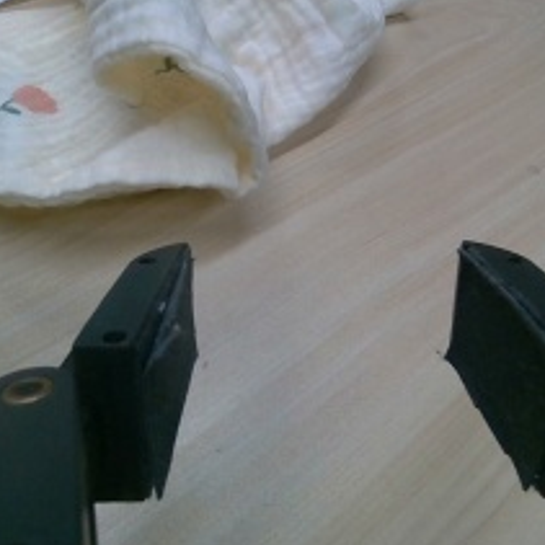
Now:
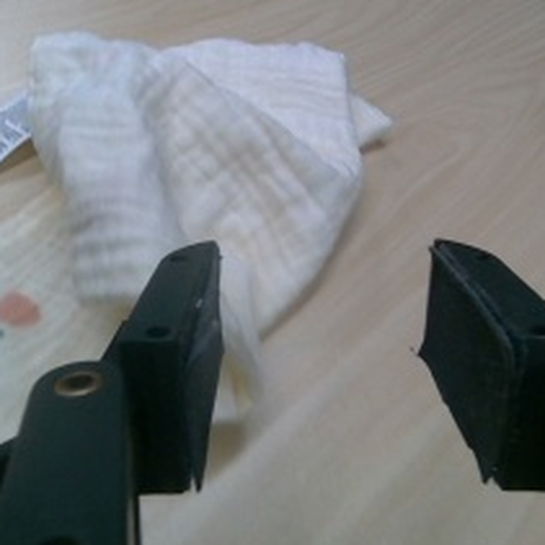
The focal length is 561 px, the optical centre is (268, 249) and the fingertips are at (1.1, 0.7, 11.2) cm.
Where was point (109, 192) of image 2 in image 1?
out of view
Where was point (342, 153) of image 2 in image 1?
[365, 1]
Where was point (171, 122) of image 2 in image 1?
out of view
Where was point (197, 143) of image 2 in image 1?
out of view
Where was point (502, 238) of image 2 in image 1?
[522, 110]
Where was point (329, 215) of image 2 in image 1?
[346, 46]
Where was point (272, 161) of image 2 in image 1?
out of view
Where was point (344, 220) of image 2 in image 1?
[362, 59]
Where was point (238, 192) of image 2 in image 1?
[258, 19]
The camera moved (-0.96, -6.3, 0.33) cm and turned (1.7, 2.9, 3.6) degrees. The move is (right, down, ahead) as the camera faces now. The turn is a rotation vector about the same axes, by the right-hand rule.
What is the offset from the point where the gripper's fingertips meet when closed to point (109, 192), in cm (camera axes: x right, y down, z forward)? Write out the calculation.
In image 1: out of view, so can't triangulate
Depth by eye ≈ 19.1 cm
Right of the camera = (x - centre x) · depth / focal length = (109 - 268) · 19.1 / 561 = -5.4 cm
Down from the camera = (y - centre y) · depth / focal length = (192 - 249) · 19.1 / 561 = -1.9 cm
Offset = (right, down, depth) - fingertips = (-5.4, -1.9, 19.1) - (1.1, 0.7, 11.2) = (-6.5, -2.6, 7.9) cm
Would the fingertips close on that exact spot? no
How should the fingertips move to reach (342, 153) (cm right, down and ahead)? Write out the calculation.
In image 1: (365, 1)
Lens distortion: small
With the camera's turn undone = (365, 1) rotated by (-1.7, -2.9, -3.6) degrees = (320, 18)
Shift in y = 18 - 153 = -135 px
Pixels from centre = 18 - 249 = -231 px
Depth = (focal length · move down - pixels from centre · move ahead) / shift = (561 · (-6.3) - (-231) · 0.33) / (-135) = (-3534.3 - (-76.23)) / (-135) = -3458.07 / (-135) = 25.6 cm
Right of the camera = (x - centre x) · depth / focal length = (342 - 268) · 25.6 / 561 = 3.4 cm
Down from the camera = (y - centre y) · depth / focal length = (153 - 249) · 25.6 / 561 = -4.4 cm
Offset = (right, down, depth) - fingertips = (3.4, -4.4, 25.6) - (1.1, 0.7, 11.2) = (2.3, -5.1, 14.4) cm
Would the fingertips close on that exact spot? no
